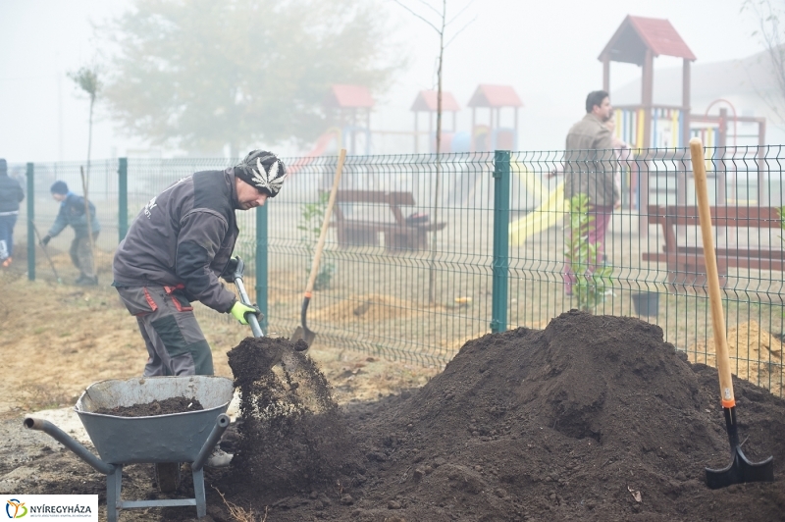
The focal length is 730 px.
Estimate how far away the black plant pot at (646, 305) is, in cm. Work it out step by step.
Endpoints: (632, 298), (659, 298)
True span ≈ 27.7 cm
Span in pixels = 659 - 632 = 27 px
Depth = focal length × true span / span in pixels = 730 × 27.7 / 27 = 748.9 cm
